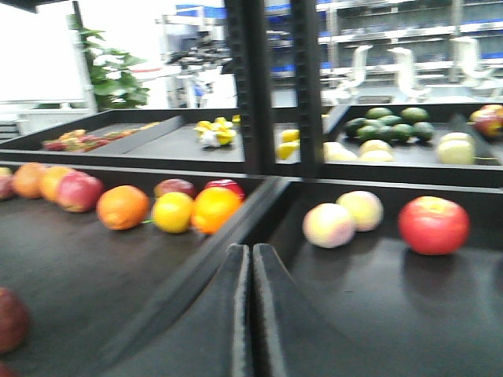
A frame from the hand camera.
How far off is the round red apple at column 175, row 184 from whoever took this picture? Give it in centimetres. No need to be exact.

87 centimetres.

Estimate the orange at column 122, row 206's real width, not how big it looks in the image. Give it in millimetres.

About 105 millimetres across.

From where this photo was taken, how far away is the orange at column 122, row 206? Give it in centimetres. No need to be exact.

Close to 79 centimetres.

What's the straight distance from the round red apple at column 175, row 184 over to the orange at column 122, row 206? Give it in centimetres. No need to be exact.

Looks like 13 centimetres.

